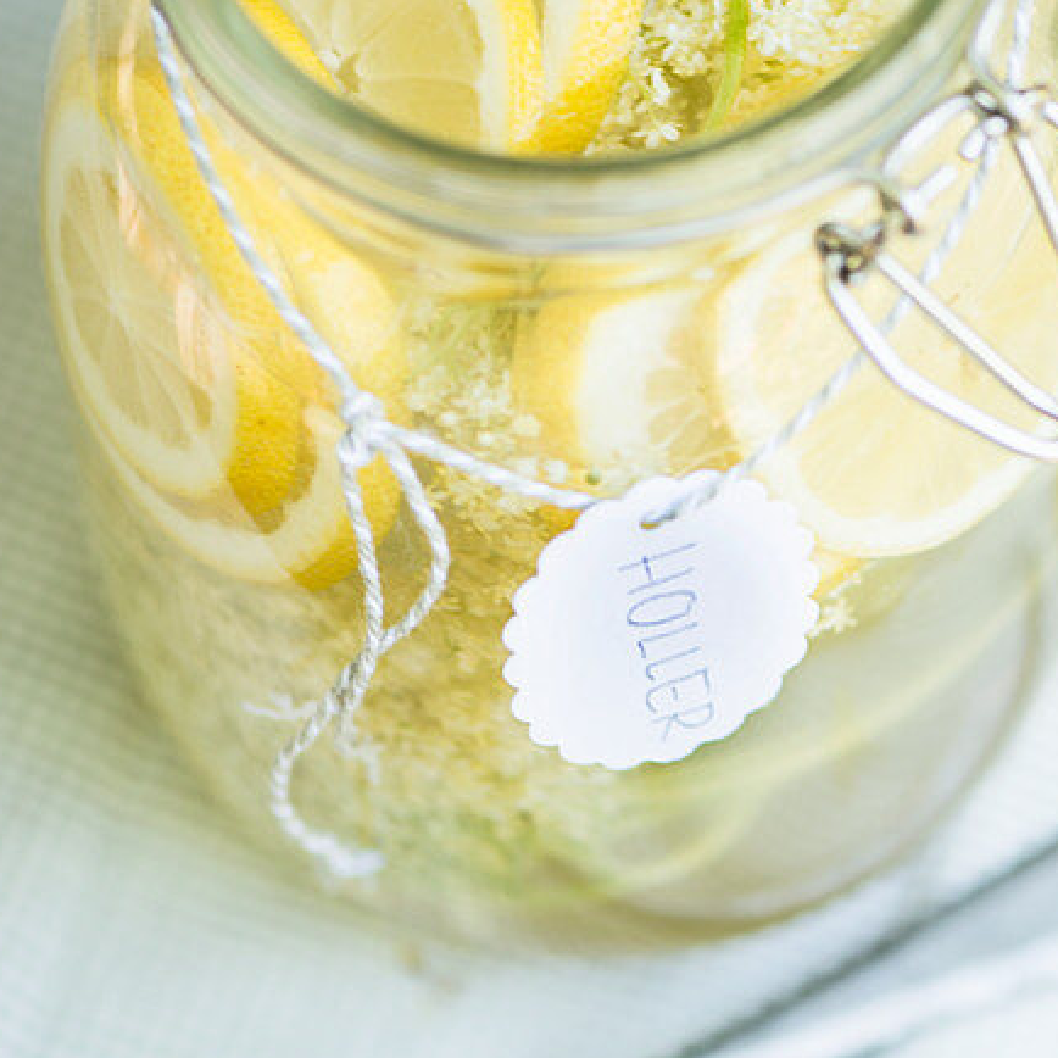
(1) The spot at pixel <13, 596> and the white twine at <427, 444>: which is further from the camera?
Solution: the spot at pixel <13, 596>
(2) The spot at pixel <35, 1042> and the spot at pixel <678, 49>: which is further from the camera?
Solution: the spot at pixel <35, 1042>
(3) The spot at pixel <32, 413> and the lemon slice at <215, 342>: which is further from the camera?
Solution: the spot at pixel <32, 413>
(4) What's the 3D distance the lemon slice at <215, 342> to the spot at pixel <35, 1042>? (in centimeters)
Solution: 14.4cm
